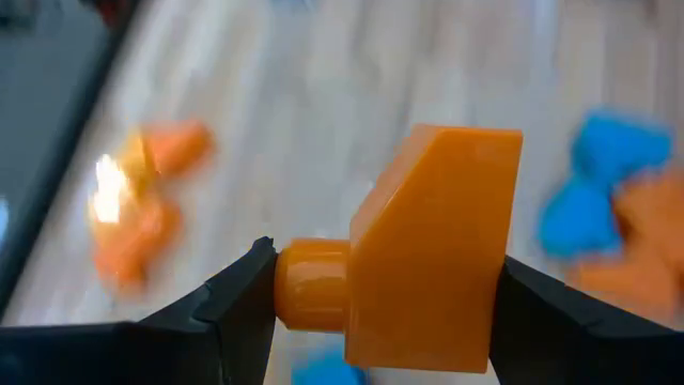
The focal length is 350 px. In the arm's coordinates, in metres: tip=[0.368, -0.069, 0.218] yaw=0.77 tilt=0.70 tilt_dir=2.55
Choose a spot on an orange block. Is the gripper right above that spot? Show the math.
Orange block: pixel (429, 246)
Spot straight below the gripper: (377, 256)
Error right in the picture: about 0.015 m
Error up in the picture: about -0.002 m
Picture right, in the arm's axes = (cos(yaw), sin(yaw)) = (cos(0.77), sin(0.77)) = (0.718, 0.696)
Picture up, in the arm's axes = (-sin(yaw), cos(yaw)) = (-0.696, 0.718)
Move = error right * picture right + error up * picture up = 0.015 * (0.718, 0.696) + (-0.002) * (-0.696, 0.718) = (0.012, 0.009) m
Goal = tip + move = (0.368, -0.069) + (0.012, 0.009) = (0.380, -0.060) m
Distance to move = sqrt(0.012^2 + 0.009^2) = 0.015 m
Lined up (within 0.02 m)? 0.015 < 0.02, so yes
